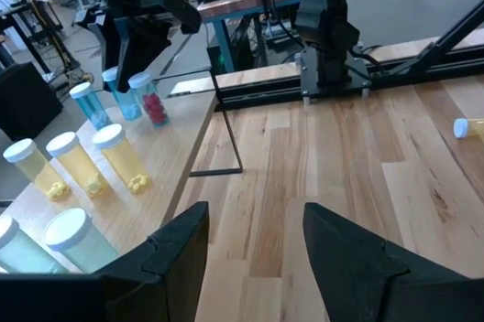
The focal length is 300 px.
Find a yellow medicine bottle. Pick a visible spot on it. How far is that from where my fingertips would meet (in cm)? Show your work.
Where the fingertips would meet: pixel (262, 217), depth ≈ 11.0 cm
Yellow medicine bottle: pixel (22, 154), depth ≈ 26.7 cm
Forward = object depth - fingertip depth = 26.7 - 11.0 = 15.7 cm
Right of the fingertips ≈ -20.3 cm
Down from the fingertips ≈ -2.9 cm
Distance = sqrt(forward^2 + right^2 + down^2) = sqrt(15.7^2 + (-20.3)^2 + (-2.9)^2) = 25.8 cm
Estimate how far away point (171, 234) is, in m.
0.077
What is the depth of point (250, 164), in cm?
48.8
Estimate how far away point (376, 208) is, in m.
0.364
